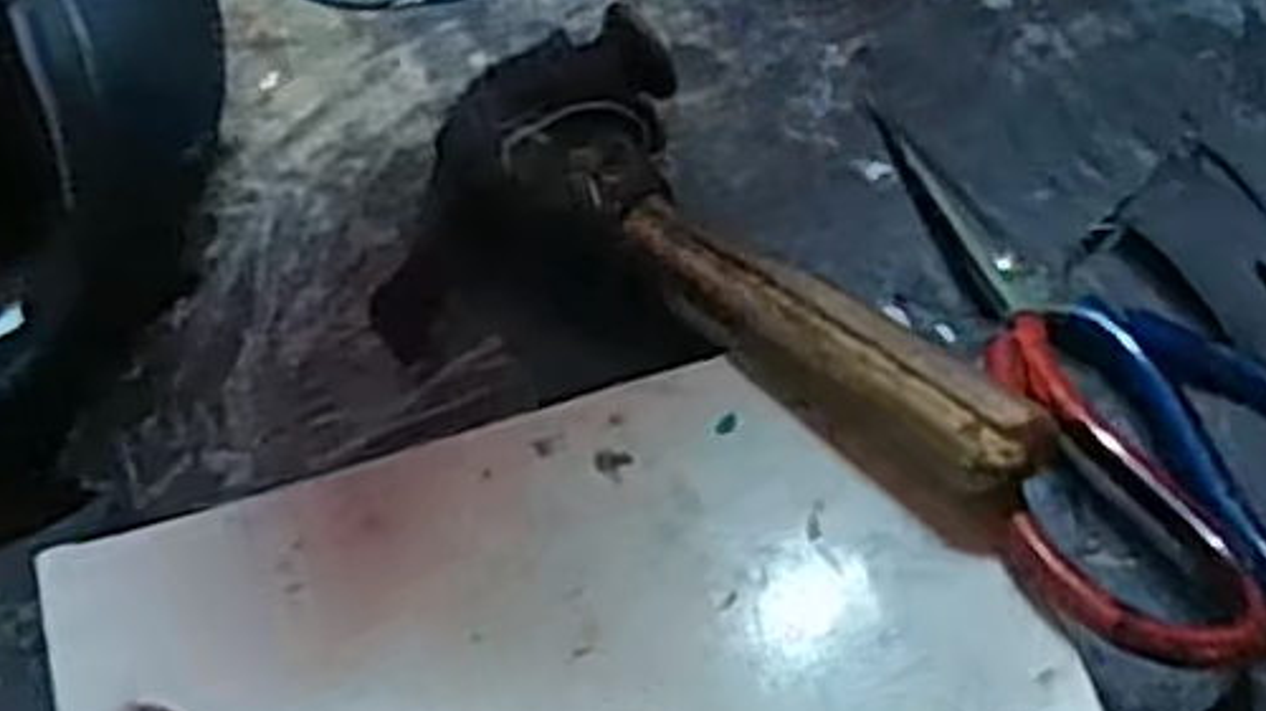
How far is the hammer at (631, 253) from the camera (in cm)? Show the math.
Edges: (521, 51), (987, 509)
Real span across the view: about 17.1 cm
Span in pixels = sqrt((987 - 521)^2 + (509 - 51)^2) = 653 px
Focal length: about 1640 px
Distance = focal length * real span / span in pixels = 1640 * 17.1 / 653 = 42.9 cm
